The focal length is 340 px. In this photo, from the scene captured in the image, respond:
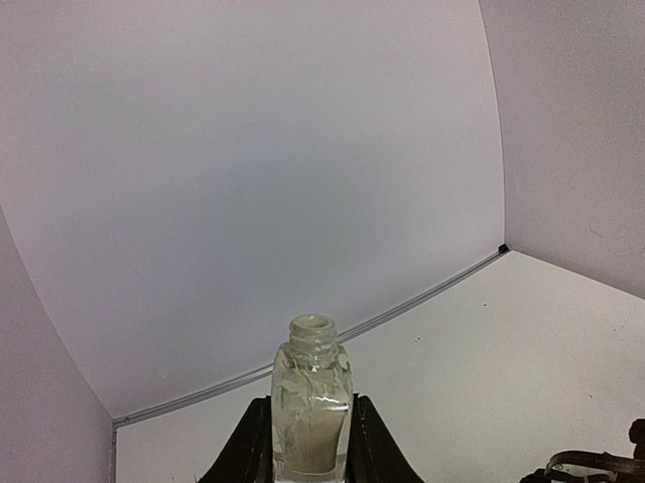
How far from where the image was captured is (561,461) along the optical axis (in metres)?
0.14

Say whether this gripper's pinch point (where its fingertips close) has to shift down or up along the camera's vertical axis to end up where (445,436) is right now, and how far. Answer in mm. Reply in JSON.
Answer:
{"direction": "down", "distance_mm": 252}

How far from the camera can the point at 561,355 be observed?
1.619ft

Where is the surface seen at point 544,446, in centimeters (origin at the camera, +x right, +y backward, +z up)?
(33.2, -35.1, -30.4)

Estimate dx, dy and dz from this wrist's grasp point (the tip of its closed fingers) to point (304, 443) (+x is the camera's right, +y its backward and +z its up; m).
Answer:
(-0.003, 0.018, 0.000)

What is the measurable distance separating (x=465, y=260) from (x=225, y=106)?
2.380 feet

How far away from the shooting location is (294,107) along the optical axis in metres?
0.59

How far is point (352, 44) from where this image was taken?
0.60m

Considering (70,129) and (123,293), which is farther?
(123,293)

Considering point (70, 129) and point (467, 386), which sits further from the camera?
point (467, 386)

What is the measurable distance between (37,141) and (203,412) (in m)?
0.57

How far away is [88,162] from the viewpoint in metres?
0.47

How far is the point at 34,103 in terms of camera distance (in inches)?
15.80

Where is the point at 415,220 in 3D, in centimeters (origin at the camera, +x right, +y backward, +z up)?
(23.7, -77.3, 3.3)

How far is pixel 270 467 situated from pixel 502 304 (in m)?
0.78

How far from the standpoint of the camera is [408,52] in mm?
657

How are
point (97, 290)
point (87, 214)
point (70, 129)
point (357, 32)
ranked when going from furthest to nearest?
point (357, 32) → point (97, 290) → point (87, 214) → point (70, 129)

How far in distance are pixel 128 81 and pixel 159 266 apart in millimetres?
322

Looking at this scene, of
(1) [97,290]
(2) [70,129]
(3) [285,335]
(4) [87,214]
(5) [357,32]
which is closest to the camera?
(2) [70,129]

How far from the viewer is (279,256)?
654mm

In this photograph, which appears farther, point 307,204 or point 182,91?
point 307,204

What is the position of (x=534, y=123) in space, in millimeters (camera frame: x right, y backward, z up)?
(570, -728, 289)

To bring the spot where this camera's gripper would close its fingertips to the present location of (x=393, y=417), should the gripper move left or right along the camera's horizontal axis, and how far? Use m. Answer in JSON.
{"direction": "right", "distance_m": 0.129}

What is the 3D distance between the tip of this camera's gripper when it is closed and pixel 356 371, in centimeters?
57.1

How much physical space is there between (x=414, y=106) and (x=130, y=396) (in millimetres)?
874

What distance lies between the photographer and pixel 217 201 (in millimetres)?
579

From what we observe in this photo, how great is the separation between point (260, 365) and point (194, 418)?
188 mm
